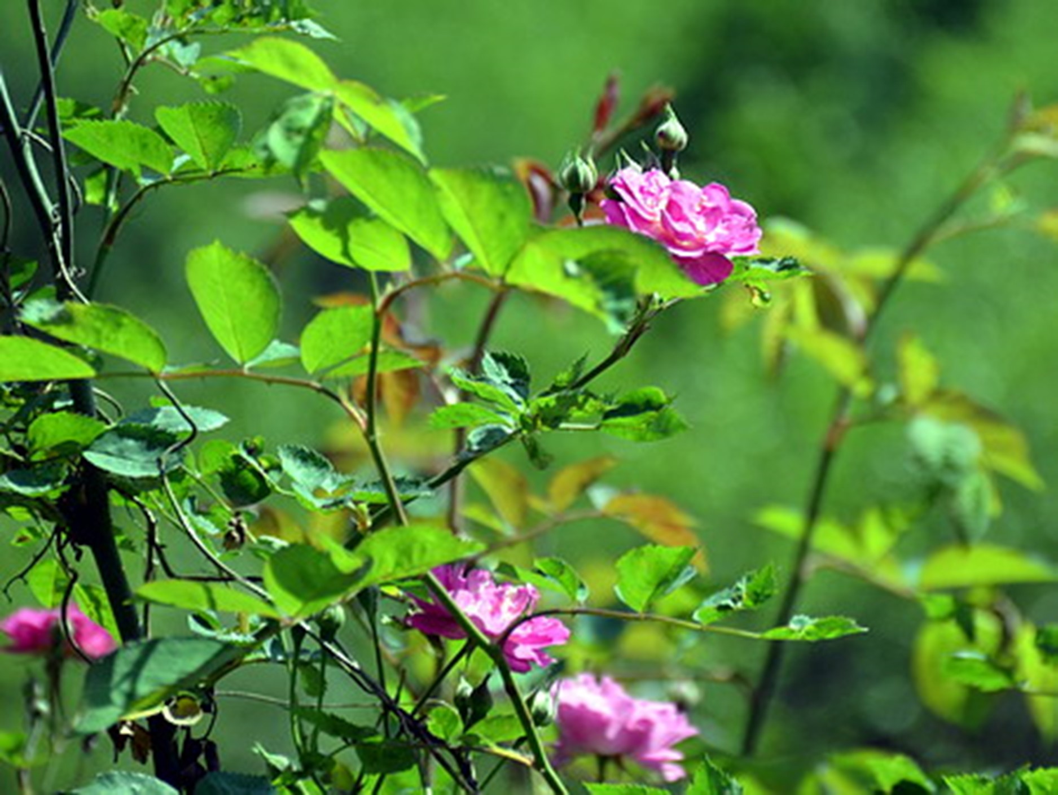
Operator: Pixel (x=97, y=533) or the shaded leaf located at (x=148, y=676): which one is nearer the camera? Reply in plain English.
Robot: Checking pixel (x=97, y=533) against the shaded leaf located at (x=148, y=676), the one with less depth is the shaded leaf located at (x=148, y=676).
Operator: Say the depth of the green leaf located at (x=585, y=245). Reply in plain English.
Robot: The green leaf located at (x=585, y=245) has a depth from the camera of 698 millimetres.
Operator: Between the shaded leaf located at (x=148, y=676) and the sunlit leaf located at (x=100, y=330), what's the distance? Reply in plain English.
Robot: Measured in 3D, the distance from the shaded leaf located at (x=148, y=676) to the sunlit leaf located at (x=100, y=330) is 100 millimetres.
Operator: Is the camera more than 1000 millimetres away from pixel (x=680, y=195)? Write 1 for yes and 0 for no.
Robot: 0
Operator: So how far is the green leaf located at (x=585, y=245) from pixel (x=680, y=195)? Reply in plain English.
Robot: Going straight from the green leaf located at (x=585, y=245) to pixel (x=680, y=195) covers 94 millimetres.
